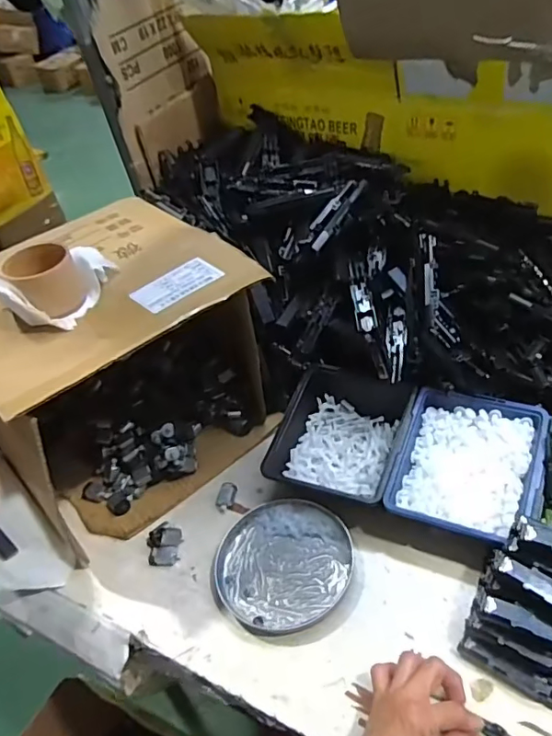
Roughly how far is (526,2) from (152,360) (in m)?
0.62

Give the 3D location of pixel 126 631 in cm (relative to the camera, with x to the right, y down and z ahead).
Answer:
(-15.1, 27.1, 52.9)

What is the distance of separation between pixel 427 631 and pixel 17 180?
6.854 ft

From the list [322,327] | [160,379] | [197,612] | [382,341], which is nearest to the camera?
[197,612]

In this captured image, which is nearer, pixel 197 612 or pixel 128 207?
pixel 197 612

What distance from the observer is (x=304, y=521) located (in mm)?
578

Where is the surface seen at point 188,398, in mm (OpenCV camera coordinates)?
(-119, 45, 733)

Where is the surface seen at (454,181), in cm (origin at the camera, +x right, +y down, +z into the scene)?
(24.5, -25.1, 69.6)

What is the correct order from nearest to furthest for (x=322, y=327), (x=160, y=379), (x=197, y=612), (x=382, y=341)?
(x=197, y=612), (x=382, y=341), (x=322, y=327), (x=160, y=379)

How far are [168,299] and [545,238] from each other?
495 millimetres

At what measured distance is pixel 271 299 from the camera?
0.69 meters

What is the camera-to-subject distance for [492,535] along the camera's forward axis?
47.6cm

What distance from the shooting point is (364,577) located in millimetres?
527

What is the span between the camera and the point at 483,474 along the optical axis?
1.785 ft

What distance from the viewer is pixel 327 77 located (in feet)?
2.32

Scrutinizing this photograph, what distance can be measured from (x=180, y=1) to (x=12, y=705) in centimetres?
143.6

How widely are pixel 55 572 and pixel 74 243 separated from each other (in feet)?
1.24

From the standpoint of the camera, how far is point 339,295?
65.1 centimetres

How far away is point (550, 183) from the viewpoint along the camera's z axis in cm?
63.0

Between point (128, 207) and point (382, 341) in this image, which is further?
point (128, 207)

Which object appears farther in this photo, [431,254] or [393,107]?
[393,107]

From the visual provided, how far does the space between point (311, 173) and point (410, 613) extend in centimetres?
55.8

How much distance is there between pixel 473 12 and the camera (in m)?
0.55
